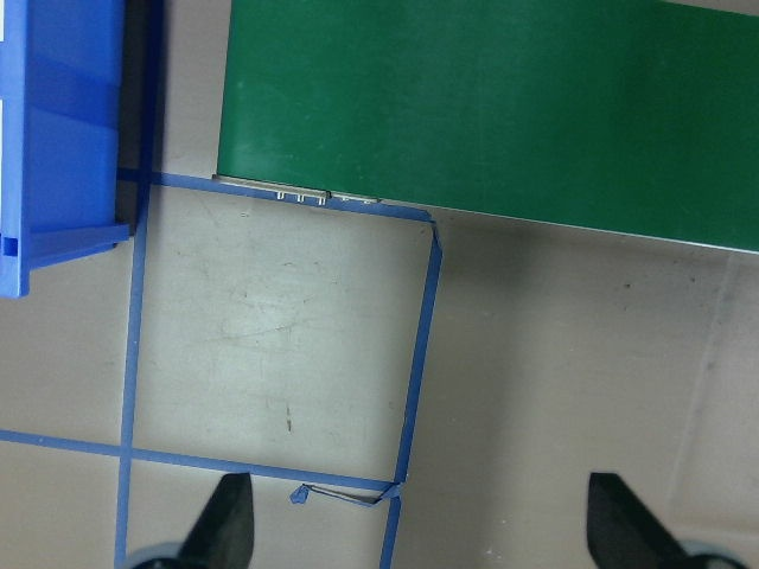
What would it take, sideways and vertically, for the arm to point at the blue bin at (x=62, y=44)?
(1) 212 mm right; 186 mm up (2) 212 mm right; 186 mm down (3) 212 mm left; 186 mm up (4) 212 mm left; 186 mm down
3
